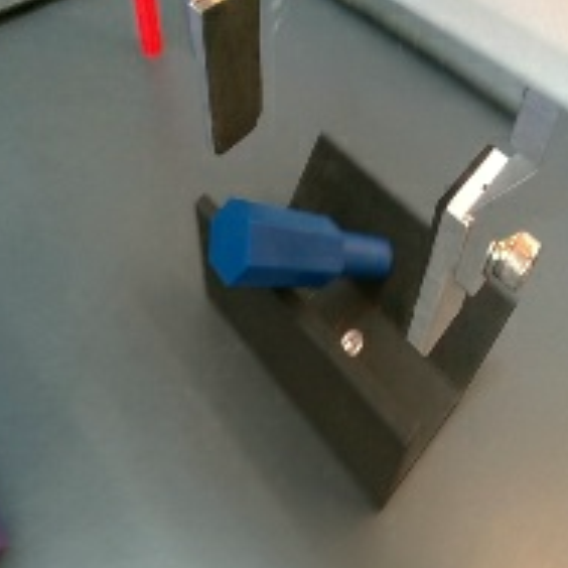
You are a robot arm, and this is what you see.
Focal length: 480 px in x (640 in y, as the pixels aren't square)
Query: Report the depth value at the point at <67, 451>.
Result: Close to 0.204 m.
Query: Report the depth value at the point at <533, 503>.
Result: Close to 0.199 m.
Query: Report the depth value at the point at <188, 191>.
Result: Close to 0.289 m.
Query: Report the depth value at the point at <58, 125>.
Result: Close to 0.318 m.
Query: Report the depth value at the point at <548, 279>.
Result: Close to 0.264 m.
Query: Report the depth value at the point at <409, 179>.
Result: Close to 0.301 m.
